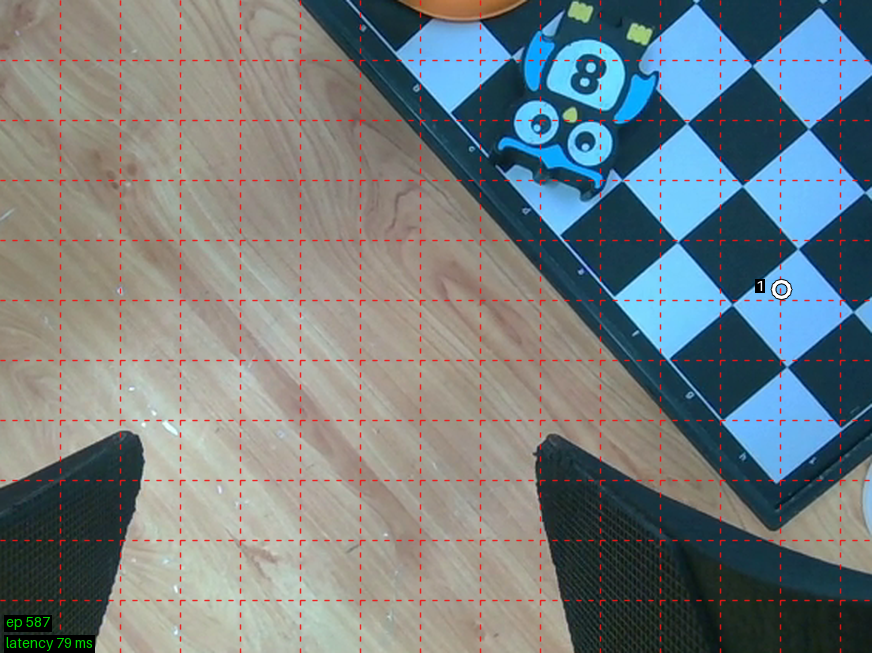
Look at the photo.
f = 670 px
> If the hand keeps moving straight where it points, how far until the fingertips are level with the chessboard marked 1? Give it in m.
0.12 m
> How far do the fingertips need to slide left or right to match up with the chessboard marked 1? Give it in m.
right by 0.18 m
